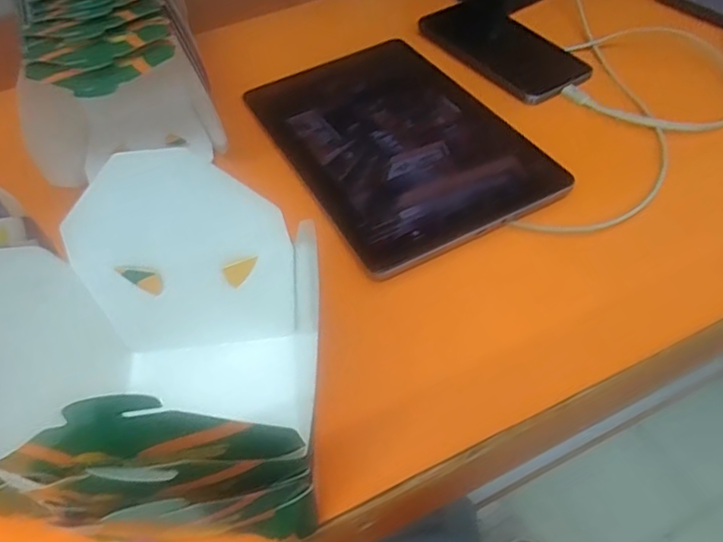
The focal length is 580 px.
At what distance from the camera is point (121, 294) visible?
0.28 m

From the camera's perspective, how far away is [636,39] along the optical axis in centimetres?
52.2

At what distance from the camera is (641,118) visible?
18.05 inches

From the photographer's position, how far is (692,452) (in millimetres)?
1081

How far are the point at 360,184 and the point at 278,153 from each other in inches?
3.39

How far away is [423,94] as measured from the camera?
49.0cm

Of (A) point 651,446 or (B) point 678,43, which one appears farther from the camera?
(A) point 651,446

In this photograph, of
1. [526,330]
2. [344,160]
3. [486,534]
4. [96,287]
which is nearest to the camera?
[96,287]

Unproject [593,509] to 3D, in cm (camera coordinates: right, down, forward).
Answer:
(43.4, 44.7, 108.8)

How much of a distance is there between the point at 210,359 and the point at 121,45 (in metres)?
0.22

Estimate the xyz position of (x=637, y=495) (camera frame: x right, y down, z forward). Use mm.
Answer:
(521, 424, 1100)

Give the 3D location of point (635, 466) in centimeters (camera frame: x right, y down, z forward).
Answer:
(52.1, 37.2, 110.9)

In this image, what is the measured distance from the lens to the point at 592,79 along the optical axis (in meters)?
0.51

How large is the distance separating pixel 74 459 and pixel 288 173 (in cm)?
31.1

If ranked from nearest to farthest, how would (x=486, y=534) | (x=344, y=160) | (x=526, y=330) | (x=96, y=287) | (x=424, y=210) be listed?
(x=96, y=287), (x=424, y=210), (x=344, y=160), (x=526, y=330), (x=486, y=534)

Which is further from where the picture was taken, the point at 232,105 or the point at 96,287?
the point at 232,105

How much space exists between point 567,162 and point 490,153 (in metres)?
0.19

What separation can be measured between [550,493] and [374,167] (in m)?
0.88

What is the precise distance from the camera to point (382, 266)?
1.241 ft

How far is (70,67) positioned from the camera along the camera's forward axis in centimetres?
36.9

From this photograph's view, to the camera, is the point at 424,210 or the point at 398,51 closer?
the point at 424,210

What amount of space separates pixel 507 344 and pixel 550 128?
221 millimetres

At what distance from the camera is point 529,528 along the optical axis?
1.06m
